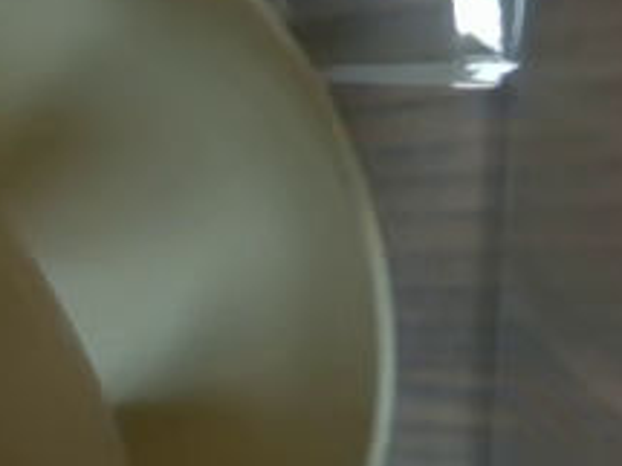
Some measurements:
[INFO] estimated 3D distance, pixel (x=154, y=27) to pixel (x=565, y=111) (centimetres): 8.8
[INFO] pixel (x=562, y=163) depth (from camera) (centimetres): 21.2
[INFO] pixel (x=452, y=386) or pixel (x=137, y=96) nearer camera: pixel (x=137, y=96)
[INFO] depth reading for pixel (x=244, y=73) (centimetres): 19.5
[INFO] lens-to-pixel (x=154, y=27) distance (centimetres): 19.0
[INFO] pixel (x=565, y=111) distance to camera (centimetres): 20.9
[INFO] estimated depth of pixel (x=154, y=172) (centimetres): 19.6
